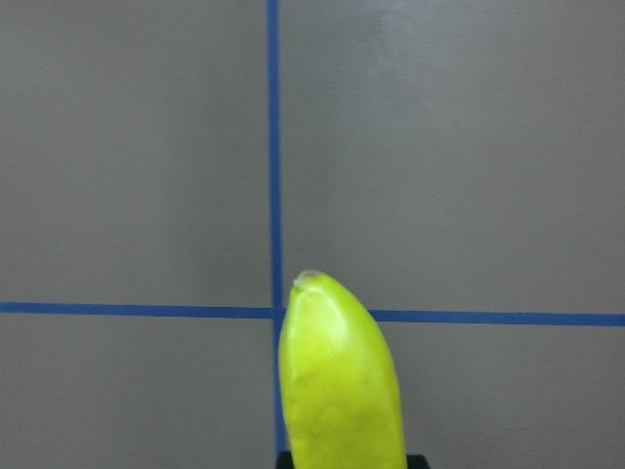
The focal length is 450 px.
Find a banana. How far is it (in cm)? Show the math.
Pixel: (342, 405)
Opposite edges: (279, 377), (394, 365)
Size in the image = √((394 - 279)² + (377 - 365)²) = 116 px
Actual size ≈ 3.3 cm
Distance = focal length · actual size / size in the image = 450 · 3.3 / 116 = 12.8 cm
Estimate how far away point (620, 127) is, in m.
0.355
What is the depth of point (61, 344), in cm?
42.6
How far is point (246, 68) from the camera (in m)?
0.397
